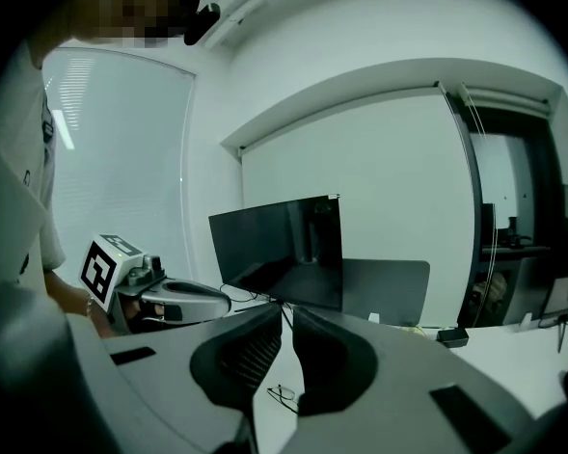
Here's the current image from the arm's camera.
How much is the distance from the surface at x=196, y=251 to the surface at x=348, y=253 in cm?
The actual distance between the surface at x=196, y=251 and the surface at x=348, y=253 is close to 91.6 cm.
So how far away from us is the surface at x=348, y=253 in this picture in cm?
The surface at x=348, y=253 is at a depth of 68.6 cm.
Find the distance between the surface at x=310, y=137 and the surface at x=189, y=159. Give it in cm.
In the real scene, the surface at x=310, y=137 and the surface at x=189, y=159 are separated by 78.3 cm, point to point.
Checking: how far is the surface at x=310, y=137 from my camera right now in cm?
Along the camera's viewing axis, the surface at x=310, y=137 is 75.5 cm out.
I'm trying to figure out if the surface at x=276, y=189 or the surface at x=150, y=263 is closer to the camera. Which?
Depth-wise, of the surface at x=276, y=189 and the surface at x=150, y=263, the nearer is the surface at x=150, y=263.
